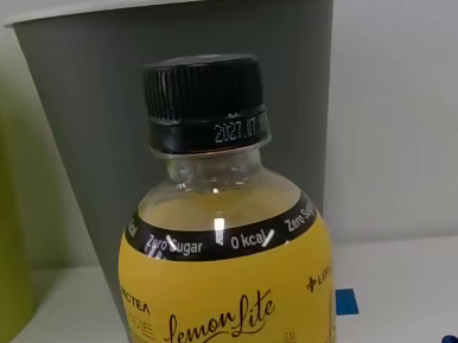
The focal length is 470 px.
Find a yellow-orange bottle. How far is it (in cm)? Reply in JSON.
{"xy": [228, 291], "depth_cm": 11.0}
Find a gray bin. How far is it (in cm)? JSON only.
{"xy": [89, 77], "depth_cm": 22.7}
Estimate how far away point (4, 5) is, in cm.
36.3
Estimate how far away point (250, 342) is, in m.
0.114
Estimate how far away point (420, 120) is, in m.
0.421
